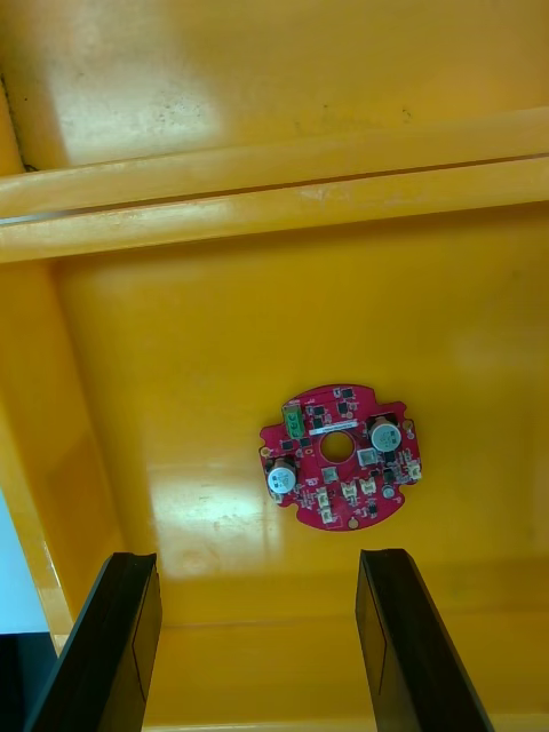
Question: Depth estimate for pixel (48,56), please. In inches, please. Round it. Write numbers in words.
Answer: Eight inches

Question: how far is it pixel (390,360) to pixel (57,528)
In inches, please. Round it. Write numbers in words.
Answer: Eight inches

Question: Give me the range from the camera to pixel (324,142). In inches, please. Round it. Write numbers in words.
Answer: Six inches

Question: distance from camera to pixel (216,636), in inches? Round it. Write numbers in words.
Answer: Twelve inches

